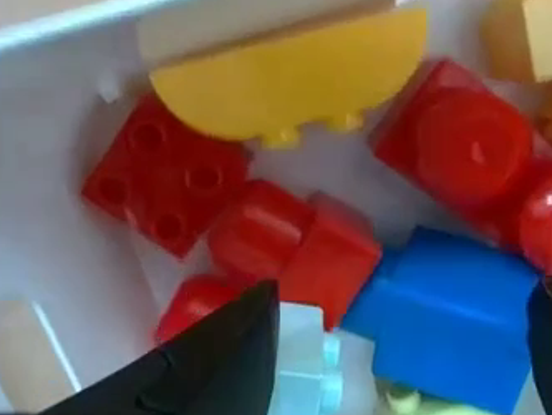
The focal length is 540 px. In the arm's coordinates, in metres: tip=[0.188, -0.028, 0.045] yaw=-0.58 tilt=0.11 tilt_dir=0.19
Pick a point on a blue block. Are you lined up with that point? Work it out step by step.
Blue block: at (453, 316)
Where the gripper would land: (384, 256)
Offset right in the image ≈ 0.015 m
Offset up in the image ≈ -0.012 m
Image right, in the arm's axes = (cos(yaw), sin(yaw)) = (cos(-0.58), sin(-0.58)) = (0.836, -0.548)
Image up, in the arm's axes = (-sin(yaw), cos(yaw)) = (0.548, 0.836)
Move = offset right × image right + offset up × image up = 0.015 × (0.836, -0.548) + (-0.012) × (0.548, 0.836) = (0.006, -0.018) m
New position = tip + move = (0.188, -0.028) + (0.006, -0.018) = (0.194, -0.046) m
Length of the move = √(0.006² + (-0.018)²) = 0.019 m
Lined up (within 0.02 m)? 0.019 < 0.02, so yes
